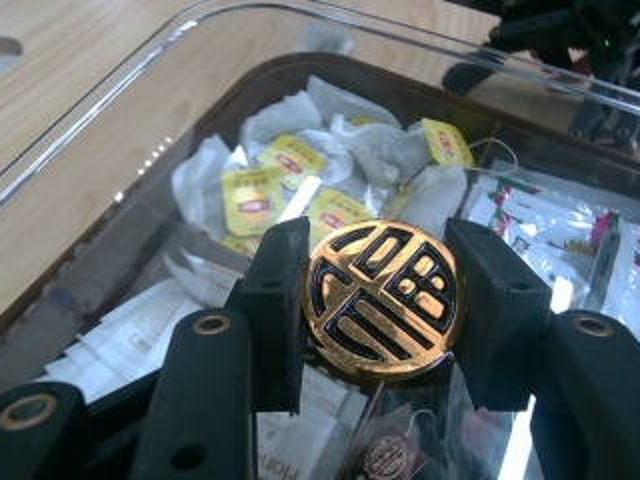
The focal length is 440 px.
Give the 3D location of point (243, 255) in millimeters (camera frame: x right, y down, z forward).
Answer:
(-31, 6, 179)

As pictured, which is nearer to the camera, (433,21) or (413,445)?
(413,445)

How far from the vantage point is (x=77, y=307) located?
0.18 metres

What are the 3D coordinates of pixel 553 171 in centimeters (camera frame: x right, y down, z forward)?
(11.9, -3.5, 21.6)

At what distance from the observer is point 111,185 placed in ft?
0.88

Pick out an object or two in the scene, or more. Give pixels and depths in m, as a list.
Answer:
- lid [111, 121]: 0.297 m

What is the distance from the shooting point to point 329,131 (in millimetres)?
247

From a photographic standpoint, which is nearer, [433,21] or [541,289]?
[541,289]

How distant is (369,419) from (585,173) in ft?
0.52

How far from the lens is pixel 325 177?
0.23 metres

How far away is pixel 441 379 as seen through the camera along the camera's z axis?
16.1 cm

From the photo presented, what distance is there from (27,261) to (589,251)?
0.29m

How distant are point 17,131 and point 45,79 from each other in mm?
54

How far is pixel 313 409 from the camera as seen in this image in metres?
0.17

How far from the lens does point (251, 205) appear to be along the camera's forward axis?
0.21 m

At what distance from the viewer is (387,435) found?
0.15 metres

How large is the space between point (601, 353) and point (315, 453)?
12.5 centimetres

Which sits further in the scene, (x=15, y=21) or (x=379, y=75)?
(x=15, y=21)
